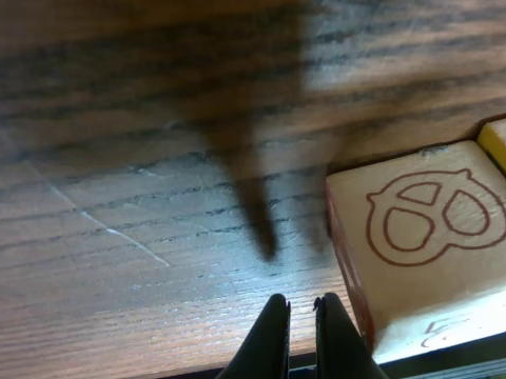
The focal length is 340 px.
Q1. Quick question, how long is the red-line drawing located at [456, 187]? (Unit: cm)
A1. Roughly 2.4 cm.

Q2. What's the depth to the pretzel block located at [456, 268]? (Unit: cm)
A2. Close to 5.3 cm.

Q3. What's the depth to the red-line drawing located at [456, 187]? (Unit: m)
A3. It's 0.061 m away.

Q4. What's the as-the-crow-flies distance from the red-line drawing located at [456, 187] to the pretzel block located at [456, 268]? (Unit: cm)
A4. Close to 1.5 cm.

